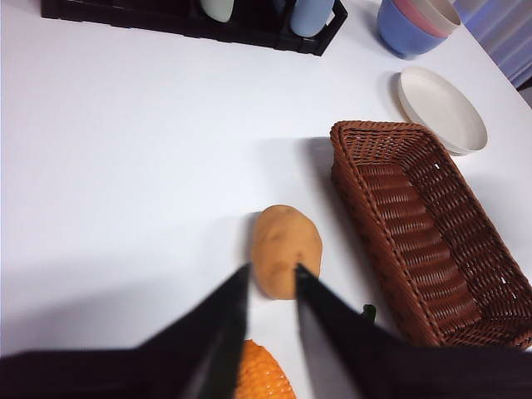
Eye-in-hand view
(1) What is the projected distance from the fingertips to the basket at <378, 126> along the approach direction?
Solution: about 32.7 cm
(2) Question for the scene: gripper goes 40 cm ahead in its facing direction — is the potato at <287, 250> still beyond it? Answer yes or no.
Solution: no
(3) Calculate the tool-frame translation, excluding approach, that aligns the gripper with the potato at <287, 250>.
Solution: 1.3 cm to the right, 8.1 cm down
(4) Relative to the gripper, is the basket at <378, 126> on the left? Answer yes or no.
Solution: no
